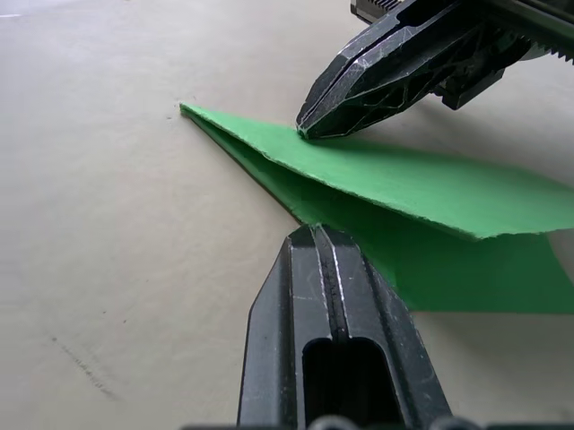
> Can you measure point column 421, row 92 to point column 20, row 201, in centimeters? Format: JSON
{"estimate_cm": 13.0}
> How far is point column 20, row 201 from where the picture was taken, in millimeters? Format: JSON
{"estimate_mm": 92}
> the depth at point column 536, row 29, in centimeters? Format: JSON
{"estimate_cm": 10.5}
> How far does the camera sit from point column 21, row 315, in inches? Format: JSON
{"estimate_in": 3.0}
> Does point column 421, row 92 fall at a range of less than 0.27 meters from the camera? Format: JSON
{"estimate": true}
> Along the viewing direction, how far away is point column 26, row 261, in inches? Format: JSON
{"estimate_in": 3.3}
